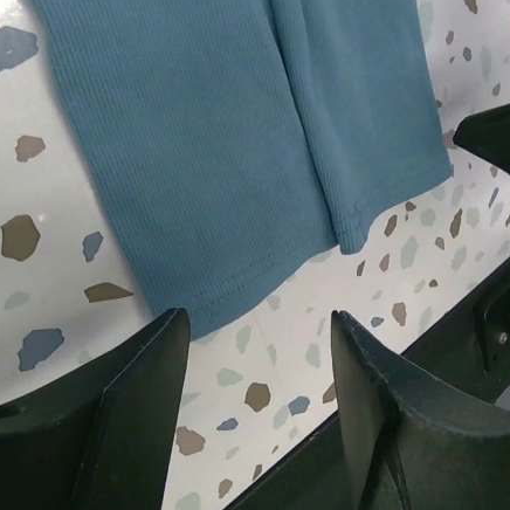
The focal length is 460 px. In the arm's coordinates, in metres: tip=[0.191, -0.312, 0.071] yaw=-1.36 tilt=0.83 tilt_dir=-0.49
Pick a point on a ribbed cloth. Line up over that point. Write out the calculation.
Ribbed cloth: at (248, 101)
Going straight down, the gripper lands at: (188, 275)
Error right in the picture ≈ 0.031 m
Error up in the picture ≈ 0.071 m
Picture right, in the arm's axes = (cos(yaw), sin(yaw)) = (cos(-1.36), sin(-1.36)) = (0.209, -0.978)
Picture up, in the arm's axes = (-sin(yaw), cos(yaw)) = (0.978, 0.209)
Move = error right * picture right + error up * picture up = 0.031 * (0.209, -0.978) + 0.071 * (0.978, 0.209) = (0.076, -0.015) m
Goal = tip + move = (0.191, -0.312) + (0.076, -0.015) = (0.267, -0.327) m
Length of the move = sqrt(0.076^2 + (-0.015)^2) = 0.077 m
Lined up before moving (within 0.02 m)? 0.077 >= 0.02, so no
